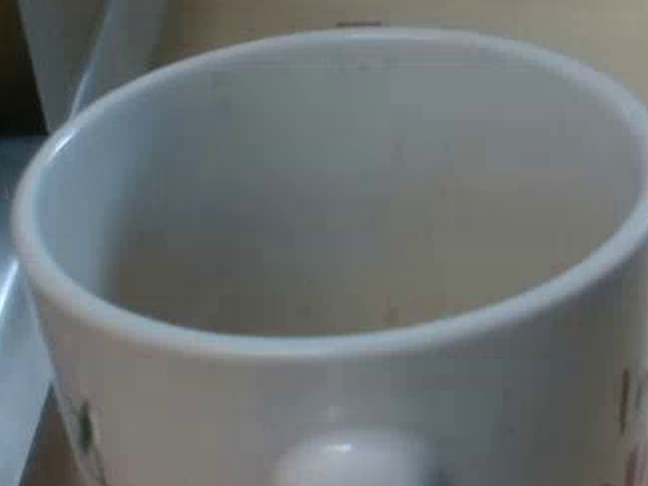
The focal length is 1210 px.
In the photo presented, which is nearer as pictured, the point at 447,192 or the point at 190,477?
the point at 190,477

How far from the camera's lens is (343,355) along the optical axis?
12.5cm

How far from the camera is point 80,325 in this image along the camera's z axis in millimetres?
139

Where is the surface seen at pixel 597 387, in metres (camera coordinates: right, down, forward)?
(0.032, 0.017, 0.142)

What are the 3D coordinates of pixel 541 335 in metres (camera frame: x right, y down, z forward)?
(0.024, 0.010, 0.131)

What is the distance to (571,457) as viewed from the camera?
0.471 ft

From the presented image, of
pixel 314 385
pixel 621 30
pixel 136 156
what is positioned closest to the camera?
pixel 314 385

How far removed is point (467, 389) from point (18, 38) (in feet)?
0.556

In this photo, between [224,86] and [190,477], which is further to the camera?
[224,86]

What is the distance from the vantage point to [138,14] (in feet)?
1.161

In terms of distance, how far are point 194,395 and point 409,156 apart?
0.238 feet

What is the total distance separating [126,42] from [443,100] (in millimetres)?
170

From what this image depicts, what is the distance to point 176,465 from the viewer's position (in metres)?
0.138

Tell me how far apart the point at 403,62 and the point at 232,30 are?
241 millimetres

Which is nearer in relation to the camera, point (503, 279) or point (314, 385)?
point (314, 385)

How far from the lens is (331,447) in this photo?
0.405 ft

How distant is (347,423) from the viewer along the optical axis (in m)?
0.128

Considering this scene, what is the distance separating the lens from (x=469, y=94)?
7.35 inches

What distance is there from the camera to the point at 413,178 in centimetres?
19.3

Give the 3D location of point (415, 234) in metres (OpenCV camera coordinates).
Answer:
(0.015, -0.001, 0.194)

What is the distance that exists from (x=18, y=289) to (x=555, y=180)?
115 mm

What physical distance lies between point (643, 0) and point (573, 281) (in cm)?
31.8

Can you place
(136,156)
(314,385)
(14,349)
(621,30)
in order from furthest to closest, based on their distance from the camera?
(621,30), (14,349), (136,156), (314,385)
